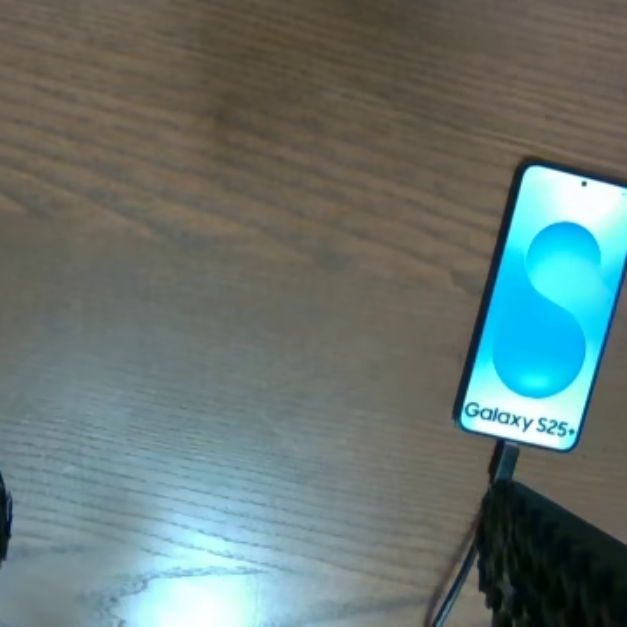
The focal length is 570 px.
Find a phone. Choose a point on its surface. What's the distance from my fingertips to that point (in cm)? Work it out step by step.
Where the fingertips would meet: pixel (237, 514), depth: about 9.5 cm
Phone: pixel (573, 209), depth: about 31.6 cm
Forward = object depth - fingertip depth = 31.6 - 9.5 = 22.1 cm
Right of the fingertips: about 18.7 cm
Down from the fingertips: about -9.2 cm
Distance = sqrt(forward^2 + right^2 + down^2) = sqrt(22.1^2 + 18.7^2 + (-9.2)^2) = 30.4 cm
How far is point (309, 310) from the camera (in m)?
0.320
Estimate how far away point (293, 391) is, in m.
0.324
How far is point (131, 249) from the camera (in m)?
0.311
